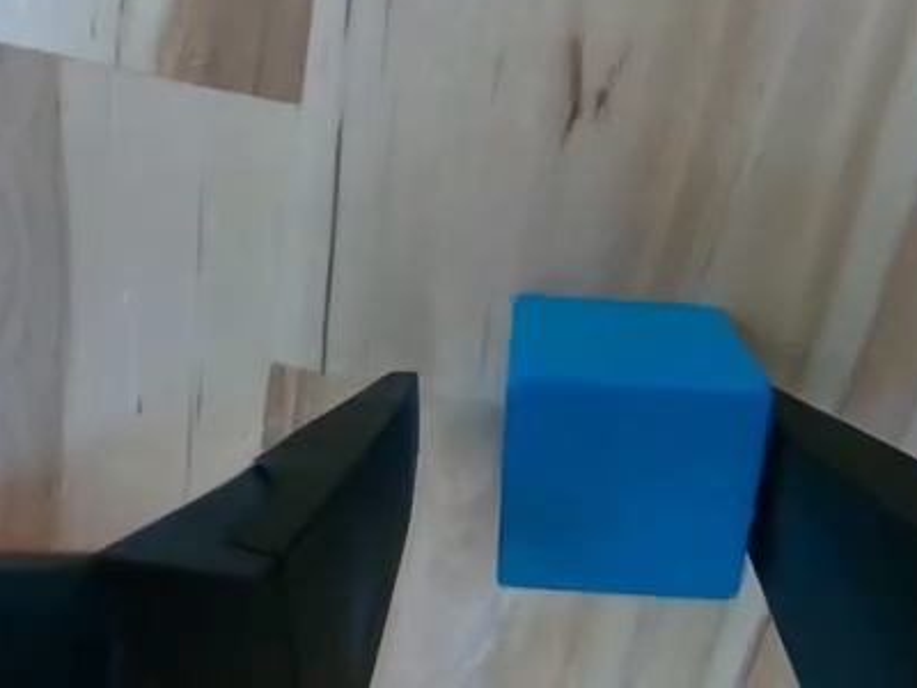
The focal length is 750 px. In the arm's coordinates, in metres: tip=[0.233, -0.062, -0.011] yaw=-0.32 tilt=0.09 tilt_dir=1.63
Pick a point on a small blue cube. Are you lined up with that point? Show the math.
Small blue cube: pixel (629, 450)
Where the gripper would land: (582, 411)
Error right in the picture ≈ 0.005 m
Error up in the picture ≈ 0.005 m (measured parallel to the ground, though from here the point appears below the landing spot)
Picture right, in the arm's axes = (cos(yaw), sin(yaw)) = (cos(-0.32), sin(-0.32)) = (0.949, -0.315)
Picture up, in the arm's axes = (-sin(yaw), cos(yaw)) = (0.315, 0.949)
Move = error right × picture right + error up × picture up = 0.005 × (0.949, -0.315) + 0.005 × (0.315, 0.949) = (0.006, 0.003) m
Target = tip + move = (0.233, -0.062) + (0.006, 0.003) = (0.239, -0.059) m
Length of the move = √(0.006² + 0.003²) = 0.007 m
Lined up (within 0.02 m)? 0.007 < 0.02, so yes
